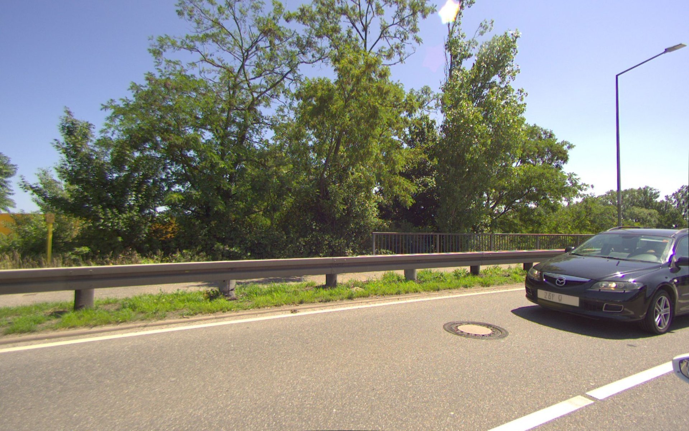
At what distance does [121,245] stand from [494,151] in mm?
12200

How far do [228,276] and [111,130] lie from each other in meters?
7.99

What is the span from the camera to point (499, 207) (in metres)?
22.3

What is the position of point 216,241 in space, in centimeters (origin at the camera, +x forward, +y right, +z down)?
(917, -339, 58)

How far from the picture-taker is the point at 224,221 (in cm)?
1033

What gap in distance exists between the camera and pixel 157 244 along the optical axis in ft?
30.7

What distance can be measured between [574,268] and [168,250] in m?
9.28

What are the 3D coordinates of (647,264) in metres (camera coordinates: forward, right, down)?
(5.13, 4.36, 0.65)

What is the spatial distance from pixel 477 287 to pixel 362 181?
494 centimetres

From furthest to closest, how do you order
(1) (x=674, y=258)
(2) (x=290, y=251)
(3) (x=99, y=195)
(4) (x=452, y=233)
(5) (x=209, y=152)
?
(4) (x=452, y=233) > (2) (x=290, y=251) > (5) (x=209, y=152) > (3) (x=99, y=195) > (1) (x=674, y=258)

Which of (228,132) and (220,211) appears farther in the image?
(228,132)

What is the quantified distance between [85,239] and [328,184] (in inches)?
265

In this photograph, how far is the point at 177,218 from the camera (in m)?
9.57

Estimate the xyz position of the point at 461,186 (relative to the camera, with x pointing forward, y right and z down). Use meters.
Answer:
(12.49, 4.04, -1.08)

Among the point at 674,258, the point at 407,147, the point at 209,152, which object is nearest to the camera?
the point at 674,258

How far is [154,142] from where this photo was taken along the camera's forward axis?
9.25 m

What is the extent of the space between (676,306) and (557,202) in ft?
58.6

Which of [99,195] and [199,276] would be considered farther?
[99,195]

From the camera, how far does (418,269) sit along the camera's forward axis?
8.24 metres

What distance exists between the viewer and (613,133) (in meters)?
17.0

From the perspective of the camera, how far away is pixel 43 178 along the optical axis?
60.0 ft

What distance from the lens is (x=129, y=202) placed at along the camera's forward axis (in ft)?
29.2

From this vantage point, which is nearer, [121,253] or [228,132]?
[121,253]
